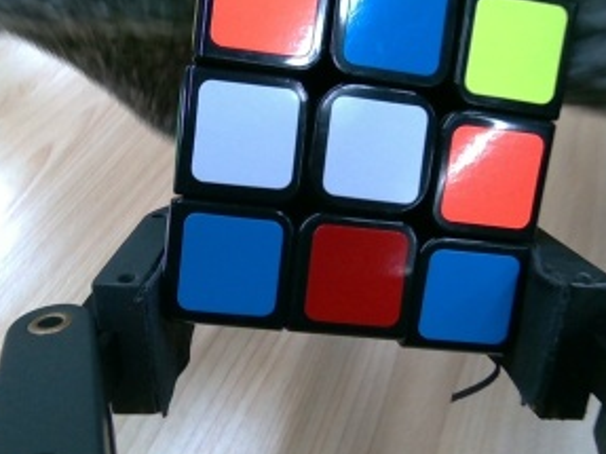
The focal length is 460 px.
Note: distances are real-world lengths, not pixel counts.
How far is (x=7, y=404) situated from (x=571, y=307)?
81 millimetres

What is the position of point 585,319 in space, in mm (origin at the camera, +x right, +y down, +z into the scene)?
(45, 15, 74)

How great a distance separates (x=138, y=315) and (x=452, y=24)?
6.9 centimetres

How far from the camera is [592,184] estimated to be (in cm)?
21.5

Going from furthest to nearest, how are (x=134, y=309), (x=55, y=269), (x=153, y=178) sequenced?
(x=153, y=178) > (x=55, y=269) > (x=134, y=309)

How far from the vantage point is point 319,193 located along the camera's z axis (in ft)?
0.253

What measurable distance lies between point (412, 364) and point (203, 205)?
0.381ft

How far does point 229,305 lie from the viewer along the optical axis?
0.079m

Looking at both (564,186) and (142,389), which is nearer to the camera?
(142,389)

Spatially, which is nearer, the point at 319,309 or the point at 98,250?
the point at 319,309

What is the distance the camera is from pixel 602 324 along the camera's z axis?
0.246 feet

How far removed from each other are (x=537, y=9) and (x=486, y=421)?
0.126 metres

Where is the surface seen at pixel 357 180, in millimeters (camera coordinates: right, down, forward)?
(9, -8, 77)

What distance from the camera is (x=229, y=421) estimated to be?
0.153 metres

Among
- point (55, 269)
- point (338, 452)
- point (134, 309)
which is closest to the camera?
point (134, 309)

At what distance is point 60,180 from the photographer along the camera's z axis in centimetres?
23.0

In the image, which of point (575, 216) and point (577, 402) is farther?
point (575, 216)

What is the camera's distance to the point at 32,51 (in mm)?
316

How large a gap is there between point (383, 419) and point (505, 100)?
0.371 ft

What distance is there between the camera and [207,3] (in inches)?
2.76

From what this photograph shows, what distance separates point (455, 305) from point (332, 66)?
1.82 inches

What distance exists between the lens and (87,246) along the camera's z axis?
0.665 ft

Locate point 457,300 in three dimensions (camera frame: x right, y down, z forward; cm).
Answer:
(2.7, 1.3, 8.2)
